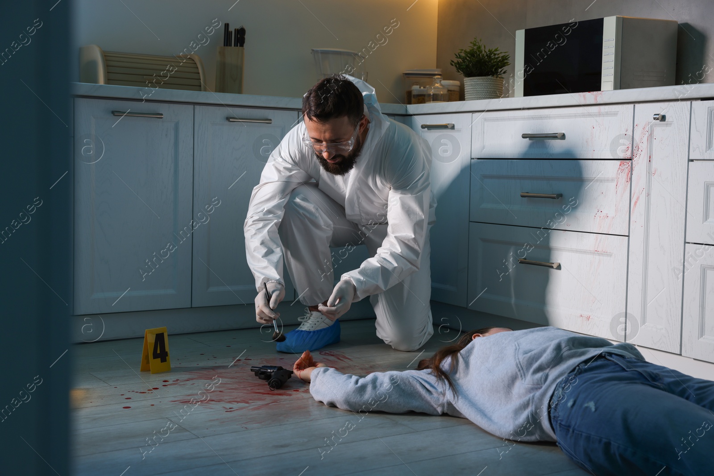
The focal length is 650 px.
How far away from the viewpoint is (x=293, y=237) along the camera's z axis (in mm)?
2121

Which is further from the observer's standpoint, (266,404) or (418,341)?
(418,341)

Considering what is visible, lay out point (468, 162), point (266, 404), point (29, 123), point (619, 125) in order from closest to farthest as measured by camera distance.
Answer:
point (29, 123) → point (266, 404) → point (619, 125) → point (468, 162)

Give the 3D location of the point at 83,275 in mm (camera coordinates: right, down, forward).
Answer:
(-911, 123, 2150)

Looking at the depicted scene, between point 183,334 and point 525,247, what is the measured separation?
4.15 feet

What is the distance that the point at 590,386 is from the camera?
121cm

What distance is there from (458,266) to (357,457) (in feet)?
4.25

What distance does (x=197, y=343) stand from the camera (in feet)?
7.32

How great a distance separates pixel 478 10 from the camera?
3.08 m

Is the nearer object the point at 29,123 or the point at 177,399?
the point at 29,123

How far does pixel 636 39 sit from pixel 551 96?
0.37 meters

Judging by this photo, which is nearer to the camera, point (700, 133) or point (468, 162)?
point (700, 133)

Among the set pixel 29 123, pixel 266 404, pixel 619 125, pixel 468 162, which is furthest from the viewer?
pixel 468 162

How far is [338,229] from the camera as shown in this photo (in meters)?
2.24

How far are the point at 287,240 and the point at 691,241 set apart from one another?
1.21 m

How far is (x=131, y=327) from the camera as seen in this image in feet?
7.47

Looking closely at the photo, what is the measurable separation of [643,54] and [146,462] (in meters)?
1.98

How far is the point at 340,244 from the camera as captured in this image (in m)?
2.30

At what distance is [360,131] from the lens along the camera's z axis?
198cm

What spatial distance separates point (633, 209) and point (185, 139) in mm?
1498

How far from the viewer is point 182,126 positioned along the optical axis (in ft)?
7.47

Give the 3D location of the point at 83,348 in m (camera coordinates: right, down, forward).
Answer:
(-0.91, 0.37, 2.13)

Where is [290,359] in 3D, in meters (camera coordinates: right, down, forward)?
(-0.21, 0.38, 2.02)
